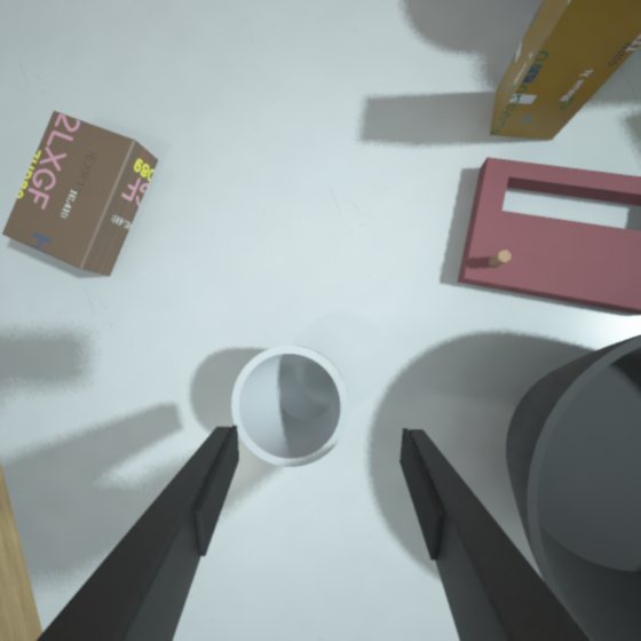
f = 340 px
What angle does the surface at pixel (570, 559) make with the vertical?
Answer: 17°.
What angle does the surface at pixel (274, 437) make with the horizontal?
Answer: 83°.
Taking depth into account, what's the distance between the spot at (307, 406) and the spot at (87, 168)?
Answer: 0.176 m.
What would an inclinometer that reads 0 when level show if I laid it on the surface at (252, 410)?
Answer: 84°.
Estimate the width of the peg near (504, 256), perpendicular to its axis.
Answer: 0.006 m.
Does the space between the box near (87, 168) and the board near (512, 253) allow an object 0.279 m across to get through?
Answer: No.
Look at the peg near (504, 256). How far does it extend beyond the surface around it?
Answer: 0.012 m.
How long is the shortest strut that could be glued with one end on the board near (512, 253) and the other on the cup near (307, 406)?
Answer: 0.076 m.
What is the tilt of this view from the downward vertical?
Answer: 8°.
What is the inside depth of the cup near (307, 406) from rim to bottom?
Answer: 0.038 m.
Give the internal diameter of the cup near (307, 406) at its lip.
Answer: 0.043 m.
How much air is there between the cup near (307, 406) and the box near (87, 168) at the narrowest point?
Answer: 0.112 m.
